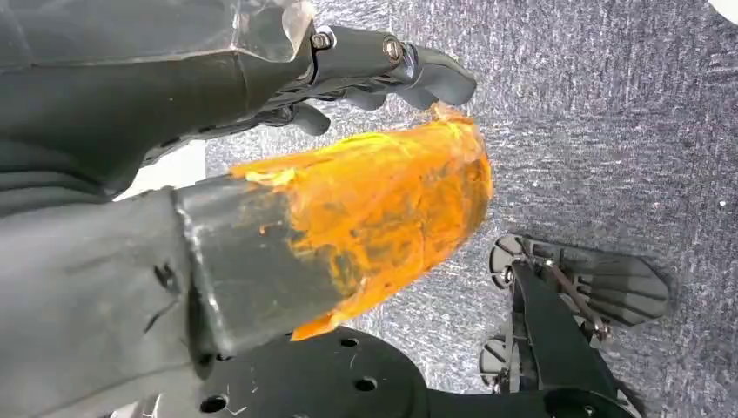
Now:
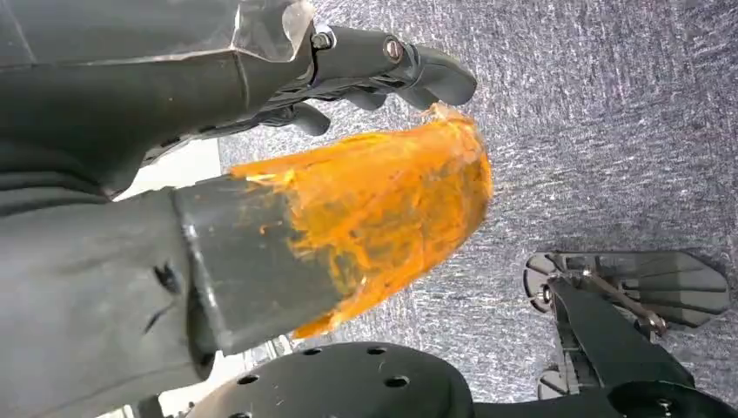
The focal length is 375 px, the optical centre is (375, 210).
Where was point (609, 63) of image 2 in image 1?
[624, 61]
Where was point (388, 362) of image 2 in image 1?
[360, 356]
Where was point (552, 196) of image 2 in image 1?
[535, 182]
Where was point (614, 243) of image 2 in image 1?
[581, 238]
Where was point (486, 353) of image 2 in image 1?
[441, 313]
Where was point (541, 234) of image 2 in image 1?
[516, 217]
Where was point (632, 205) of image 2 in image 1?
[606, 206]
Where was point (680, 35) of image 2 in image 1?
[700, 48]
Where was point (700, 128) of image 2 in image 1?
[689, 147]
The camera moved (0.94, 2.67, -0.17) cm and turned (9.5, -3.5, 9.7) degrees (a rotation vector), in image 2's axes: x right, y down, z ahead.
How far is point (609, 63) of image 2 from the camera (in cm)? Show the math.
Same point in image 1: (624, 61)
Lens distortion: small
Without the rotation = (624, 61) rotated by (-9.5, 3.5, -9.7) degrees = (619, 84)
Shift in y = 84 − 63 = 21 px
Pixels from centre = 84 − 210 = -126 px
Depth = (focal length × move down − pixels from centre × move ahead) ÷ shift = (375 × 2.67 − (-126) × (-0.17)) ÷ 21 = (1001.25 − 21.42) ÷ 21 = 979.83 ÷ 21 = 46.7 cm
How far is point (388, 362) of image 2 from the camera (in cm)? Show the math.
Same point in image 1: (360, 356)
Lens distortion: small
Without the rotation = (360, 356) rotated by (-9.5, 3.5, -9.7) degrees = (415, 432)
Shift in y = 432 − 362 = 70 px
Pixels from centre = 432 − 210 = 222 px
Depth = (focal length × move down − pixels from centre × move ahead) ÷ shift = (375 × 2.67 − 222 × (-0.17)) ÷ 70 = (1001.25 − (-37.74)) ÷ 70 = 1038.99 ÷ 70 = 14.8 cm
